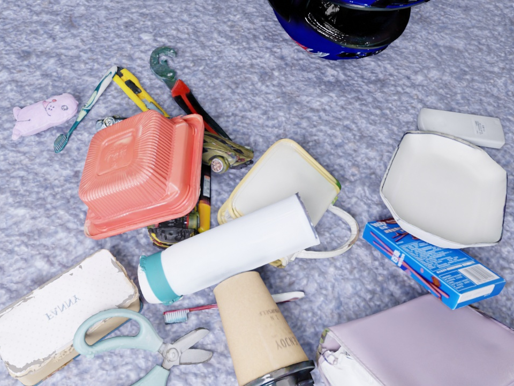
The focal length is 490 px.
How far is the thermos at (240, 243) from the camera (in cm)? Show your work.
Edge pixels: (139, 285), (309, 217)
Real size across the line of sight ≈ 22.5 cm
Size in pixels = √((309 - 139)² + (285 - 217)²) = 183 px
Distance = focal length · real size / size in pixels = 490 · 22.5 / 183 = 60.2 cm
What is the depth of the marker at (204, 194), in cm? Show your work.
Edge pixels: (204, 164), (203, 232)
Real size across the line of sight ≈ 9.9 cm
Size in pixels = √((204 - 203)² + (232 - 164)²) = 68 px
Distance = focal length · real size / size in pixels = 490 · 9.9 / 68 = 71.3 cm
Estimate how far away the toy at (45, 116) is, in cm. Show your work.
Edge pixels: (15, 123), (78, 104)
Real size across the line of sight ≈ 10.2 cm
Size in pixels = √((78 - 15)² + (123 - 104)²) = 66 px
Distance = focal length · real size / size in pixels = 490 · 10.2 / 66 = 75.7 cm
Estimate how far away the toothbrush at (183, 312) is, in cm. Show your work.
Edge pixels: (164, 318), (304, 296)
Real size across the line of sight ≈ 18.1 cm
Size in pixels = √((304 - 164)² + (318 - 296)²) = 142 px
Distance = focal length · real size / size in pixels = 490 · 18.1 / 142 = 62.5 cm
